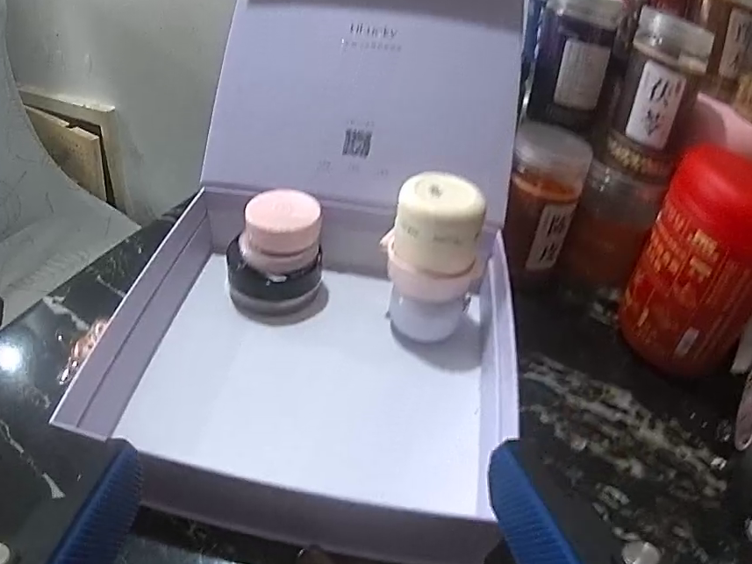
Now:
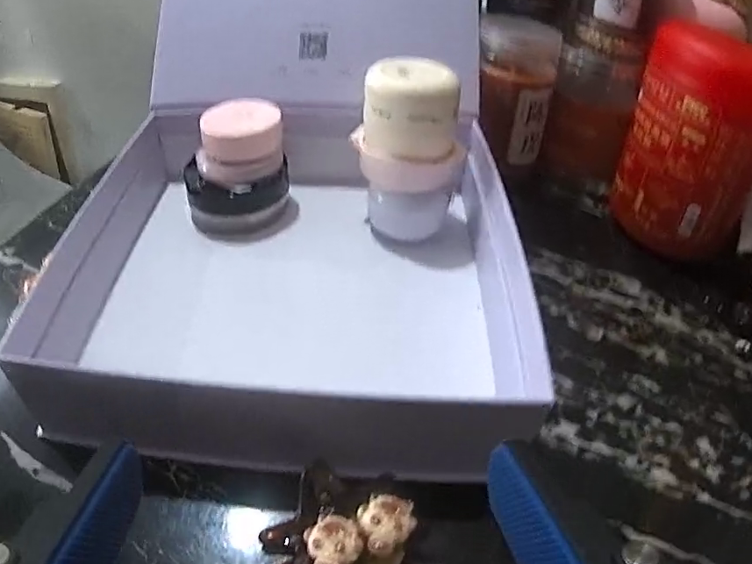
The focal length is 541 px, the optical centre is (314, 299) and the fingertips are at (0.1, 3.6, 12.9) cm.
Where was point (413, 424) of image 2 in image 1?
[397, 524]
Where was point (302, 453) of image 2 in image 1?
[303, 531]
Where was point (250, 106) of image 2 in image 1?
[293, 199]
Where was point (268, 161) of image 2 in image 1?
[304, 254]
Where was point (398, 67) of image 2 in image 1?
[431, 185]
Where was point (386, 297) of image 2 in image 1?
[394, 395]
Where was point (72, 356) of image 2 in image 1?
[112, 416]
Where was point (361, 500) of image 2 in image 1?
out of view
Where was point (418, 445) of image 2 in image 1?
[399, 538]
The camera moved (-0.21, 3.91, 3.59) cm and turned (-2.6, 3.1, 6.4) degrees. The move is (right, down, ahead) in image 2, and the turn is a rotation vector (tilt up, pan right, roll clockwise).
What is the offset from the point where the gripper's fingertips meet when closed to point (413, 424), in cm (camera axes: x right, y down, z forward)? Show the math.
In image 1: (397, 524)
Lens distortion: too large to triangulate
Estimated depth ≈ 19.0 cm
Right of the camera ≈ 3.6 cm
Down from the camera ≈ 4.5 cm
From the fingertips = (right, down, depth) - fingertips = (3.6, 4.5, 19.0) - (0.1, 3.6, 12.9) = (3.5, 0.9, 6.1) cm
Between the fingers? no
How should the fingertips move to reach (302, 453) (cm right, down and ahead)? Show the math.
In image 1: (303, 531)
Lens distortion: too large to triangulate
Estimated depth ≈ 21.2 cm
Right of the camera ≈ -0.5 cm
Down from the camera ≈ 6.2 cm
From the fingertips = (right, down, depth) - fingertips = (-0.5, 6.2, 21.2) - (0.1, 3.6, 12.9) = (-0.6, 2.6, 8.3) cm
Between the fingers? no
